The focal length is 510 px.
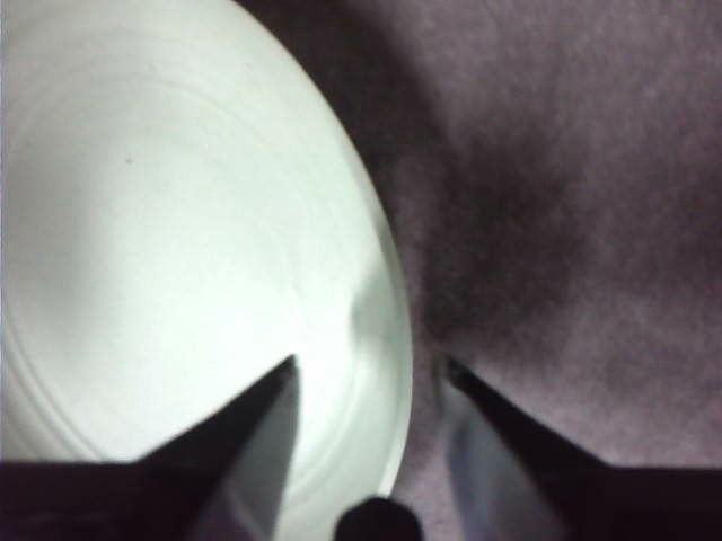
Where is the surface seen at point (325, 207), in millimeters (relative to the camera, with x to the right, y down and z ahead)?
(-12, -17, 141)

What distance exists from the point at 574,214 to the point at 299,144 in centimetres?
7.4

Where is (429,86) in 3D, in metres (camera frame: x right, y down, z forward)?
(0.015, -0.046, 0.127)

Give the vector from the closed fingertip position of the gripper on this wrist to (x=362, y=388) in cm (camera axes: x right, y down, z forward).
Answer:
(-0.2, 1.0, 1.8)

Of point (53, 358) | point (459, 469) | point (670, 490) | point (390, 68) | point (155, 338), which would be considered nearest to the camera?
point (670, 490)

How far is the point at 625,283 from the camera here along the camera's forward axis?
12.1cm

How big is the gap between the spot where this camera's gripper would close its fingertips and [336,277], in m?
0.03

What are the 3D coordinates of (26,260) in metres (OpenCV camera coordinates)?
(-0.129, -0.003, 0.191)

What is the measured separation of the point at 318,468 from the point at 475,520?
0.250 ft

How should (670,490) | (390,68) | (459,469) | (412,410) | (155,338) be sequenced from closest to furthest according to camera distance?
1. (670,490)
2. (459,469)
3. (390,68)
4. (412,410)
5. (155,338)

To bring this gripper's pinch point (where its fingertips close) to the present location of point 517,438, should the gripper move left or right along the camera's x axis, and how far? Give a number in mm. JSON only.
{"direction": "right", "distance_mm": 26}

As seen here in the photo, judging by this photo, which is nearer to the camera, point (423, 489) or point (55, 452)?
point (423, 489)

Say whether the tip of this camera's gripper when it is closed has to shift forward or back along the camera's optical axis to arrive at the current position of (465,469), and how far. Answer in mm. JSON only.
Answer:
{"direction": "back", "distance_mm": 29}

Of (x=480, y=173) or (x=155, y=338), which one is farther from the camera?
(x=155, y=338)

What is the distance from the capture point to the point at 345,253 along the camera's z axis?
0.14 meters

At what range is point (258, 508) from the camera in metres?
0.10

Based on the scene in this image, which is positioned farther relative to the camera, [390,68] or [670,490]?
[390,68]

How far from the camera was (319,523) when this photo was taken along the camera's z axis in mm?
166

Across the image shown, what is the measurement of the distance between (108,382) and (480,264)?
147mm

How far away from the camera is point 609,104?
0.11 meters

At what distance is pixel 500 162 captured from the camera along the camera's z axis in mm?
125

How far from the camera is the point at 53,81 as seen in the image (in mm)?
166

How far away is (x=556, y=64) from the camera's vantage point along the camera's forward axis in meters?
0.12

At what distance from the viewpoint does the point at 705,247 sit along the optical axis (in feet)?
0.37

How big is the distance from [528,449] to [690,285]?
0.06 metres

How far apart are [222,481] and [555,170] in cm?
9.7

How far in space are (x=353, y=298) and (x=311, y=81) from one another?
61 millimetres
